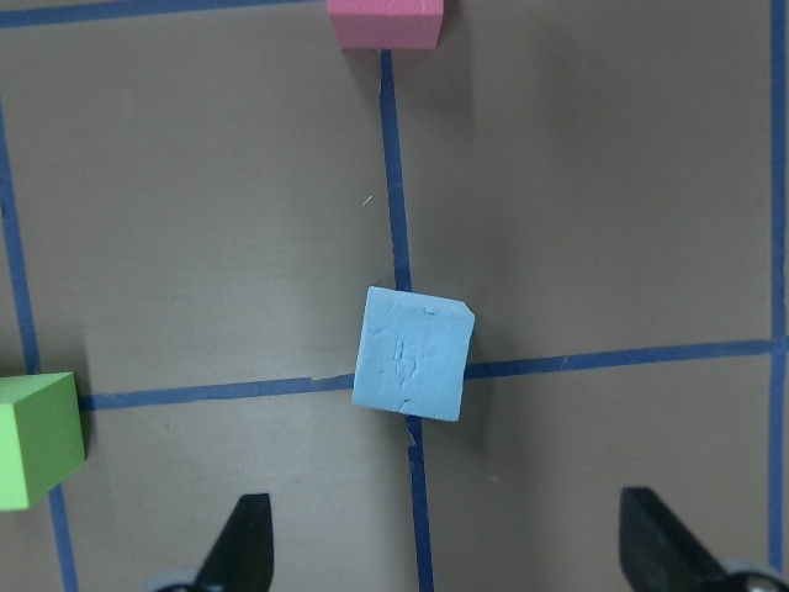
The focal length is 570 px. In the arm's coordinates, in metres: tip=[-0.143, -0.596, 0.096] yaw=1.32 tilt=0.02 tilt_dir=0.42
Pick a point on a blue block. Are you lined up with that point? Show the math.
Blue block: pixel (414, 333)
Going straight down, the gripper lands at: (419, 371)
Error right in the image ~ -0.002 m
Error up in the image ~ 0.020 m
Image right, in the arm's axes = (cos(yaw), sin(yaw)) = (cos(1.32), sin(1.32)) = (0.248, 0.969)
Image up, in the arm's axes = (-sin(yaw), cos(yaw)) = (-0.969, 0.248)
Move = error right * image right + error up * image up = -0.002 * (0.248, 0.969) + 0.020 * (-0.969, 0.248) = (-0.020, 0.003) m
Target = tip + move = (-0.143, -0.596) + (-0.020, 0.003) = (-0.163, -0.593) m
Distance to move = sqrt((-0.020)**2 + 0.003**2) = 0.02022 m
Lined up (within 0.02 m)? 0.02022 >= 0.02, so no
